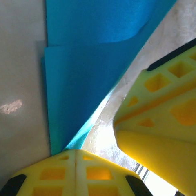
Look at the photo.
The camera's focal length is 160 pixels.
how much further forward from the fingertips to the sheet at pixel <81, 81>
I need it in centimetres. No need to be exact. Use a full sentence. The approach-axis offset between the TCP and the sheet at pixel <81, 81> is 1 cm.
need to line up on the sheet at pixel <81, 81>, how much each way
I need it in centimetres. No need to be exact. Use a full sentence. The sideways and vertical offset from the gripper's axis to the sheet at pixel <81, 81> is 0 cm right and 4 cm up.
